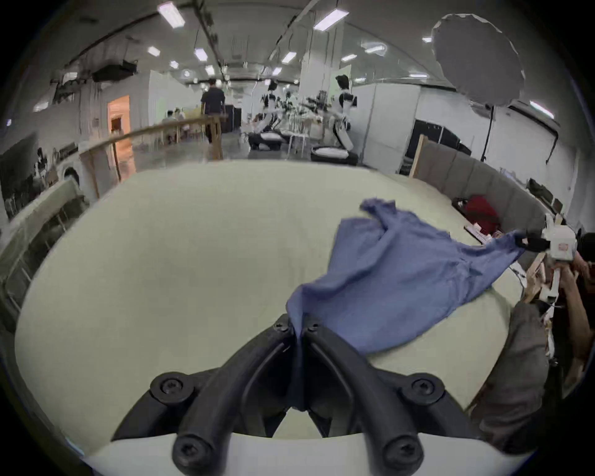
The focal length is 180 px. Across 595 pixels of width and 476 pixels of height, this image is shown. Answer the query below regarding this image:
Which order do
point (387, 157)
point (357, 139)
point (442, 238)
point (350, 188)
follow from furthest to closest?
point (357, 139), point (387, 157), point (350, 188), point (442, 238)

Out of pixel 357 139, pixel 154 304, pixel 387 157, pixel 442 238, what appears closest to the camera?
pixel 154 304

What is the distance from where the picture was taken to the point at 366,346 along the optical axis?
0.532 ft

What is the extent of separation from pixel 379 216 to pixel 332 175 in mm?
408

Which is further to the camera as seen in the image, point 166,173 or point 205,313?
point 166,173

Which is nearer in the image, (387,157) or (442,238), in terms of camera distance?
(442,238)

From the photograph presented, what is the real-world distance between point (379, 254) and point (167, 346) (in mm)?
376

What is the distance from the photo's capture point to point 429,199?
0.778m

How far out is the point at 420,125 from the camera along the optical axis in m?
3.048

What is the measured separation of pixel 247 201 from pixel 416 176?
1.347 meters

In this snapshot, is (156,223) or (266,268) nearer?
(266,268)

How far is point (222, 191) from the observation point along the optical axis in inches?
20.31

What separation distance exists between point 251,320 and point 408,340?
0.209m

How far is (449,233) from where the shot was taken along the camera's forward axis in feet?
1.630

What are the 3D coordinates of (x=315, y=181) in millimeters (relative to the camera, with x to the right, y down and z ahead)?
(72, -232, 686)

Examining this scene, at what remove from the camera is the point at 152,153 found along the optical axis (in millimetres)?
3686

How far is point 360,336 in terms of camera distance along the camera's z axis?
0.171 m

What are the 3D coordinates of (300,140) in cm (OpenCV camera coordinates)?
(5.5, -181.3, 294.6)

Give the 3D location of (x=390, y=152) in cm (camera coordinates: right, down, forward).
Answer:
(159.7, -148.6, 254.2)

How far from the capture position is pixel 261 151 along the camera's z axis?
3.385 meters

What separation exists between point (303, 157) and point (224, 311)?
3270 mm

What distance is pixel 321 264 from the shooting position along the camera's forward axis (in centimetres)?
30.8

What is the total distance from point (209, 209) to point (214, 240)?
0.139 meters
